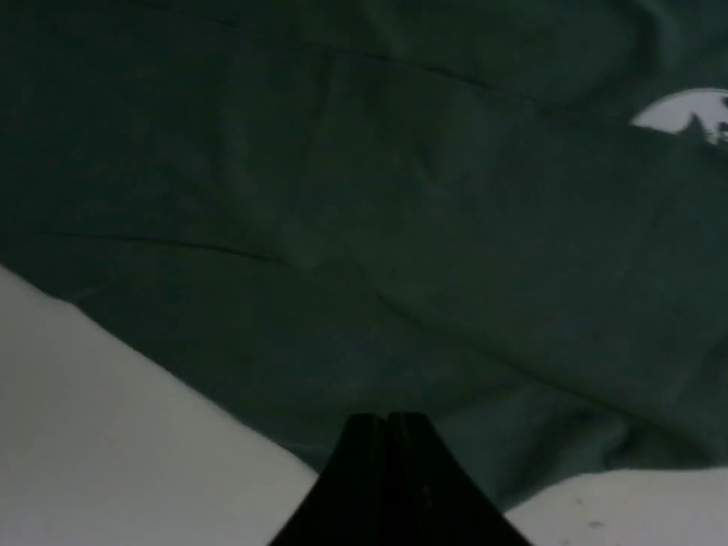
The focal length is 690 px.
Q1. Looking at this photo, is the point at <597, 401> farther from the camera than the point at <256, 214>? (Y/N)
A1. N.

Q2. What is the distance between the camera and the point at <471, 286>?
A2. Roughly 284 millimeters.

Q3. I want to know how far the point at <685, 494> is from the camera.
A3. Roughly 259 millimeters.

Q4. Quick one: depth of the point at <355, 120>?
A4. Roughly 312 millimeters.

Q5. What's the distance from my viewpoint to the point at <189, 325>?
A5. Roughly 309 millimeters.

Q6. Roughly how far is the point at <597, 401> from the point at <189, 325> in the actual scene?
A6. Roughly 176 millimeters.

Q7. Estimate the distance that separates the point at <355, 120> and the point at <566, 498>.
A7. Roughly 182 millimeters.

